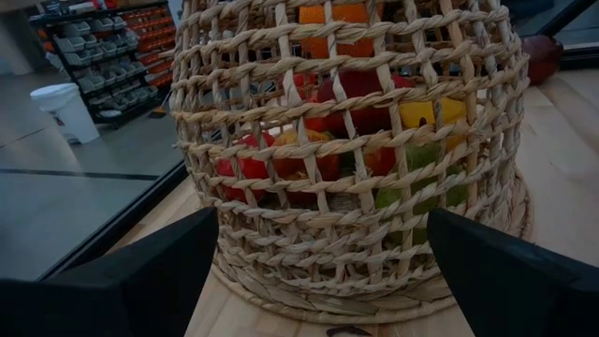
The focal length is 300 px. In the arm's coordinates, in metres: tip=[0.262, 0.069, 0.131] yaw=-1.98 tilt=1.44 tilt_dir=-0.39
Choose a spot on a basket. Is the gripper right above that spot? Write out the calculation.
Basket: pixel (335, 238)
Spot straight below the gripper: below the picture
Offset right in the picture ≈ 0.001 m
Offset up in the picture ≈ 0.067 m
Picture right, in the arm's axes = (cos(yaw), sin(yaw)) = (cos(-1.98), sin(-1.98)) = (-0.398, -0.917)
Picture up, in the arm's axes = (-sin(yaw), cos(yaw)) = (0.917, -0.398)
Move = offset right × picture right + offset up × picture up = 0.001 × (-0.398, -0.917) + 0.067 × (0.917, -0.398) = (0.061, -0.028) m
New position = tip + move = (0.262, 0.069) + (0.061, -0.028) = (0.323, 0.041) m
Length of the move = √(0.061² + (-0.028)²) = 0.067 m
Lined up (within 0.02 m)? 0.067 ≥ 0.02, so no
